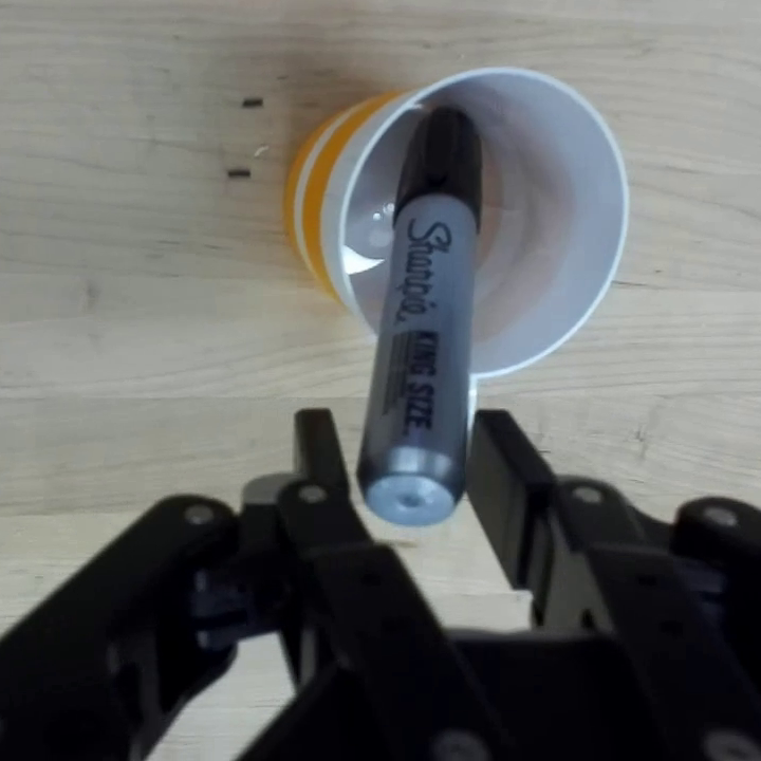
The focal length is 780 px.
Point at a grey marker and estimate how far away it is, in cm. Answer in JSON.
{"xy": [411, 461], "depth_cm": 14.3}
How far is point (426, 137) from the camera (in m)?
0.21
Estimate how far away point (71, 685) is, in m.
0.09
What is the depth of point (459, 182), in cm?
20.0
